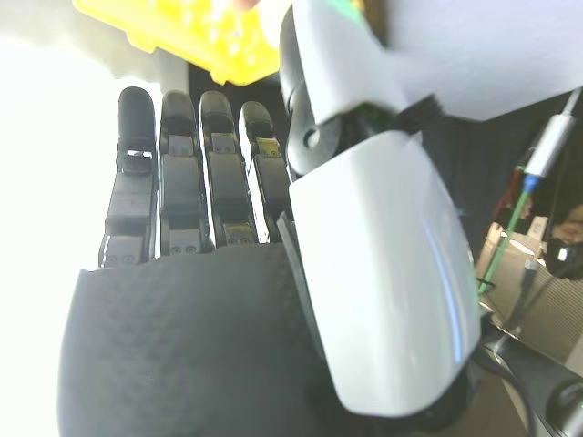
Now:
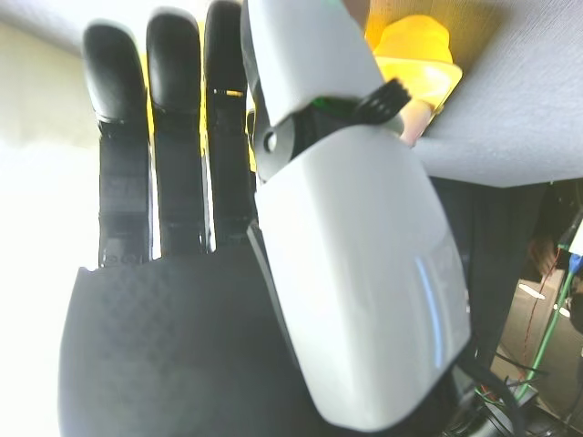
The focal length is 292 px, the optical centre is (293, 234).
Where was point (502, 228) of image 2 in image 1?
[483, 167]
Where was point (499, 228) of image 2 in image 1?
[480, 167]
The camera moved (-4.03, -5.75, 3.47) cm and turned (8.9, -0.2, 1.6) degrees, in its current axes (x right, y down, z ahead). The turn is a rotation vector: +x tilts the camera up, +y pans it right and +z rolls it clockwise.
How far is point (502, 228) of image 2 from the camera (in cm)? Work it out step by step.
Same point in image 1: (483, 167)
Lens distortion: too large to triangulate
Depth: about 73.8 cm
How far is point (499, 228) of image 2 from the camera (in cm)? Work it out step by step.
Same point in image 1: (480, 167)
Lens distortion: too large to triangulate
Depth: about 73.8 cm
